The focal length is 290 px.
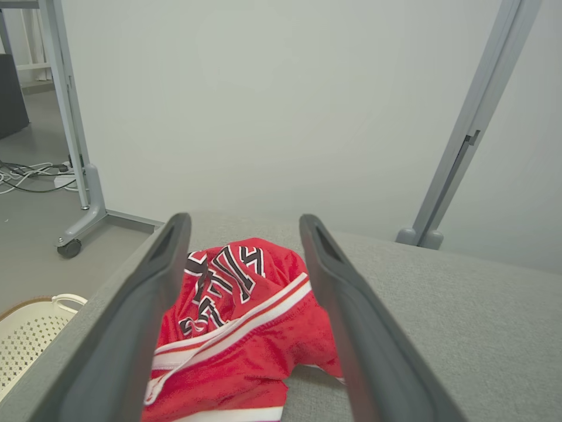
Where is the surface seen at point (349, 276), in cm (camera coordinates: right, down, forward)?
(1.9, 1.8, 8.1)

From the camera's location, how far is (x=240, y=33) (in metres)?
0.615

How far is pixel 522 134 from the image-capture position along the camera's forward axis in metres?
0.633

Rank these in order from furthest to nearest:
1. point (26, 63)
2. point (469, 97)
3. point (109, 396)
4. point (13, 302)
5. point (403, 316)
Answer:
1. point (26, 63)
2. point (13, 302)
3. point (469, 97)
4. point (403, 316)
5. point (109, 396)

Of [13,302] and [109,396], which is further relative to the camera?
[13,302]

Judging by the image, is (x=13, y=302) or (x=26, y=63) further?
(x=26, y=63)

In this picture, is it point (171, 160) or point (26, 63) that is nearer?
point (171, 160)

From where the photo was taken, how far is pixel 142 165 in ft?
2.746

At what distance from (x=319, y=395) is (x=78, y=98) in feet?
3.077

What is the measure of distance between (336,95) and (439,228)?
433 mm

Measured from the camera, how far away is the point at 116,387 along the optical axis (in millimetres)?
53

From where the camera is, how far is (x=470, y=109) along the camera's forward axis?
0.621 meters

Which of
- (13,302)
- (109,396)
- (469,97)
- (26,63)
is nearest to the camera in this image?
(109,396)

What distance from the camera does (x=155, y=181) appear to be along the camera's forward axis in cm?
85.8

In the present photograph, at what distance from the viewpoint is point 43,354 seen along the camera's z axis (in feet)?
0.878

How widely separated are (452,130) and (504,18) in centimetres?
21.6

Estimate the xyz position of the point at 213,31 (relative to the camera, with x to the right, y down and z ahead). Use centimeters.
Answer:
(-15.0, -40.4, 62.1)

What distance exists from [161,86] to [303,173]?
1.410ft

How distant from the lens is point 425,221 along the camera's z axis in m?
0.765

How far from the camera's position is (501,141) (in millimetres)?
648

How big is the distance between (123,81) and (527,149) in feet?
3.198

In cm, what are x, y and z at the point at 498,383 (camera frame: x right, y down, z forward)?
(20.6, 16.3, 28.5)

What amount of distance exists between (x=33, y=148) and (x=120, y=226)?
3.506 ft
